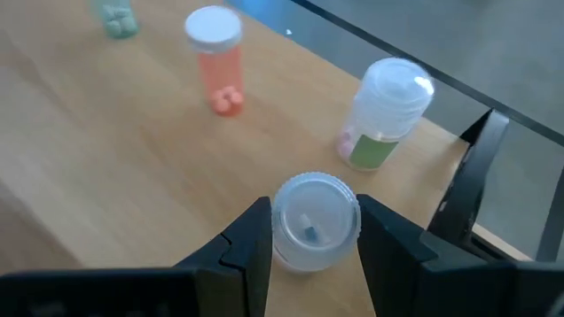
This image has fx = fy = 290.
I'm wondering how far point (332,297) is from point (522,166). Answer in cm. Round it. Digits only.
131
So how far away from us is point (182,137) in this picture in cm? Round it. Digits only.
18
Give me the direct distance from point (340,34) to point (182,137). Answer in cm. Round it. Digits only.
132
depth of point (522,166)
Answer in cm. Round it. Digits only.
108
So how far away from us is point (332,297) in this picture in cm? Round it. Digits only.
14
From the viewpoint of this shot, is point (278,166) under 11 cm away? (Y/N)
N.
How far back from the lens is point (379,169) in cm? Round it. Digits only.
17
